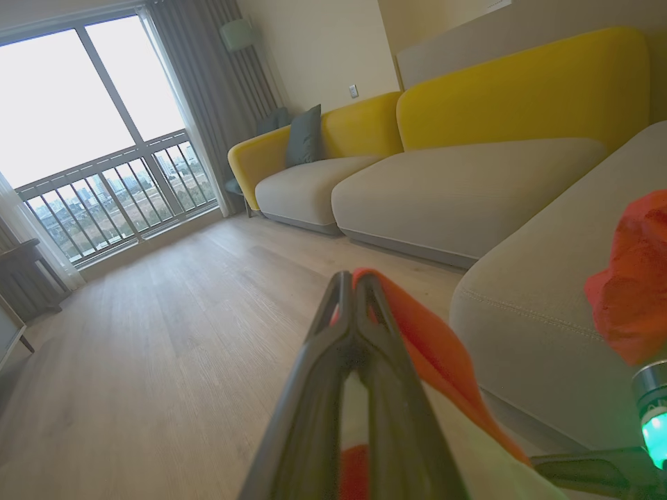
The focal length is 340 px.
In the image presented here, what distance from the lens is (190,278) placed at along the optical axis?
2.363 metres

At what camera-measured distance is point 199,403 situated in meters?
1.190

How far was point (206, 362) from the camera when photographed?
4.609 ft

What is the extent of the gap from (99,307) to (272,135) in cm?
181.9

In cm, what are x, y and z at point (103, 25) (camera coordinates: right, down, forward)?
(-213.8, -209.3, 318.1)

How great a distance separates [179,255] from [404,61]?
7.644 ft

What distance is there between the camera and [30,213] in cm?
297.9

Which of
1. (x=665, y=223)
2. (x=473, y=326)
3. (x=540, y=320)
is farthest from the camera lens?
(x=473, y=326)

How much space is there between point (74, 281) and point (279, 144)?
7.140 feet

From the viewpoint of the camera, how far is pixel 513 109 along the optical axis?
139.0 cm

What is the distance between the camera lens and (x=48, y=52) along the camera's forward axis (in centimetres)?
303.7

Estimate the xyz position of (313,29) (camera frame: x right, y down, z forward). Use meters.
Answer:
(-0.176, -1.841, 2.782)

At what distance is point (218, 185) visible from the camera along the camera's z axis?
3.637 m

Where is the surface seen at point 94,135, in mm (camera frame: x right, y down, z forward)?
(-2248, -1080, 3308)

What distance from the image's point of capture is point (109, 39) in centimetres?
322.7

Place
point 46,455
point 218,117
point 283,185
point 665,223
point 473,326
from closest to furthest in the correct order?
point 665,223 → point 473,326 → point 46,455 → point 283,185 → point 218,117

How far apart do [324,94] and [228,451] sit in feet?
9.546

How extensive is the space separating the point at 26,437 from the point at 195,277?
1.162m

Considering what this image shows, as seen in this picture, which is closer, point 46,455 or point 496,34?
point 46,455

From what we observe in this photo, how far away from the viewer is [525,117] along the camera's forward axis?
1358 mm

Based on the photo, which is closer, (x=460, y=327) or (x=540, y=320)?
(x=540, y=320)

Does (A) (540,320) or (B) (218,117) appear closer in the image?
(A) (540,320)

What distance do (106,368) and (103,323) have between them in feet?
2.114
